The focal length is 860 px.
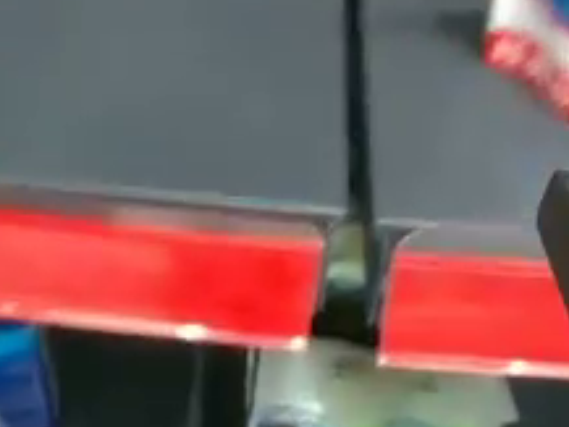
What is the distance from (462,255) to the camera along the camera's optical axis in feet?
0.93

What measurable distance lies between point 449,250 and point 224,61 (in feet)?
0.34

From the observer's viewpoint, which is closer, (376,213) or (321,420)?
(376,213)

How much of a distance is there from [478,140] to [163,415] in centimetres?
39.8

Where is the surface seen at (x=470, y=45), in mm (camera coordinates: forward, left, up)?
(326, -65, 60)

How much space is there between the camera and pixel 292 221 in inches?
10.92

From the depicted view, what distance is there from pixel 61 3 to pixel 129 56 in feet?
0.13

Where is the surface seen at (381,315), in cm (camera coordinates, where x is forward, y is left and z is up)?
(28.5, -3.0, -3.3)

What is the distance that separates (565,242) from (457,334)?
16.4 cm

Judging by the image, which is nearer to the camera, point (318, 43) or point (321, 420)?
point (318, 43)

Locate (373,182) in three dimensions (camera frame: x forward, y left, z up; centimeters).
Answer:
(28.5, -2.7, 1.0)

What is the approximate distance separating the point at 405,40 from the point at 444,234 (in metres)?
0.08

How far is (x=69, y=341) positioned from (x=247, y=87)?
1.303 feet

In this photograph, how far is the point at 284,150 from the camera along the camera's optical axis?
289 mm

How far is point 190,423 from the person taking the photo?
623 mm

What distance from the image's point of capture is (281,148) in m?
0.29

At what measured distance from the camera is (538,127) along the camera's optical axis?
0.31 m

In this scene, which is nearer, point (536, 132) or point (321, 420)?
point (536, 132)

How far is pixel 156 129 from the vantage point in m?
0.29

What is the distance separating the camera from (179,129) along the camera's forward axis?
28.9 cm

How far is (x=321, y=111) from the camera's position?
30.1 cm
